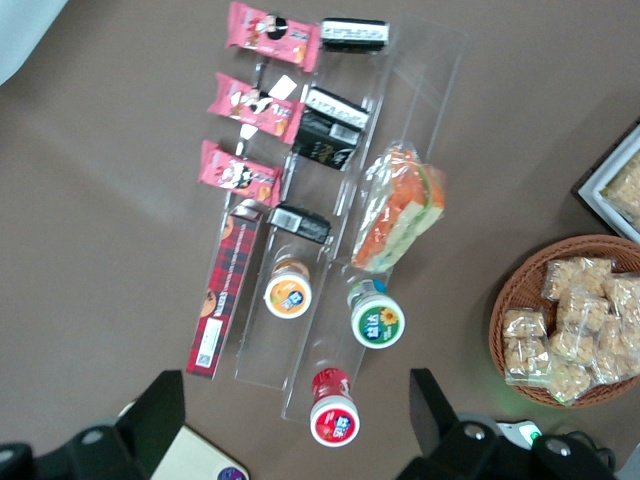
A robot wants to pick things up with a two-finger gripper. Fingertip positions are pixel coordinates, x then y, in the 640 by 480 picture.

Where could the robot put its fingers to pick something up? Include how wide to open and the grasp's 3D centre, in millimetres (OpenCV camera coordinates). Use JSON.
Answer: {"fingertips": [[317, 165], [341, 94]], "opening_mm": 89, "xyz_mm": [6, -135, 472]}

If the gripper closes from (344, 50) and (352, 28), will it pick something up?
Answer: No

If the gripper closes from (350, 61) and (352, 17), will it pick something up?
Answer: Yes

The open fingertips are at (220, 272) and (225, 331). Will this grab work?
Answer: No

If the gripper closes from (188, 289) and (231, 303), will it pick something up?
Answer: No

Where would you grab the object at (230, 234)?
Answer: [[203, 286], [246, 298]]

